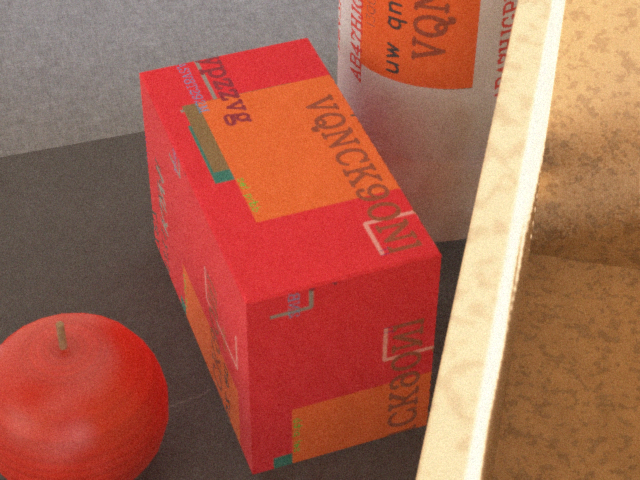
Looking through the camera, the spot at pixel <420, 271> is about eighteen inches away.
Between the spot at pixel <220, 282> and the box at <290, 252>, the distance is one inch.
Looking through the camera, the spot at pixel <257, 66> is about twenty inches away.
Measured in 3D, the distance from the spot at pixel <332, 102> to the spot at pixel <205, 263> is three inches.
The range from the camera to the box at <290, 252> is eighteen inches.
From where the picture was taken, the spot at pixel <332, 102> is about twenty inches away.
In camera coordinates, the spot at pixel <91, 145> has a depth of twenty-four inches.
